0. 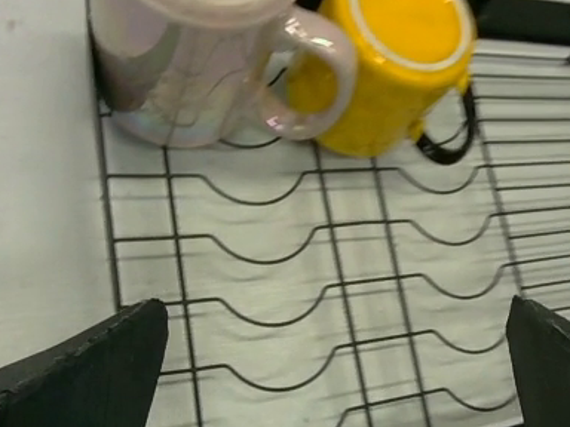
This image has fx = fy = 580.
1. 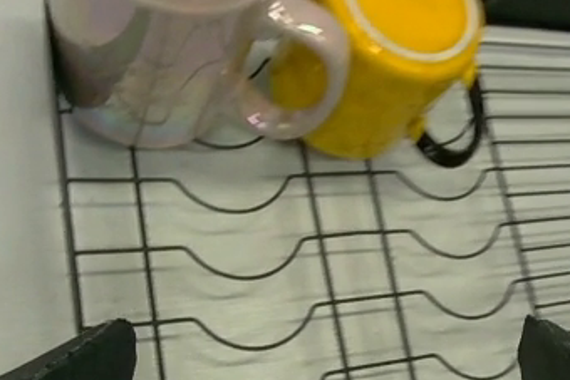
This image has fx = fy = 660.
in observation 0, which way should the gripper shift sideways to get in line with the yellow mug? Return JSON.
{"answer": "right"}
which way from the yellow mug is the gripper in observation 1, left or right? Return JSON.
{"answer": "left"}
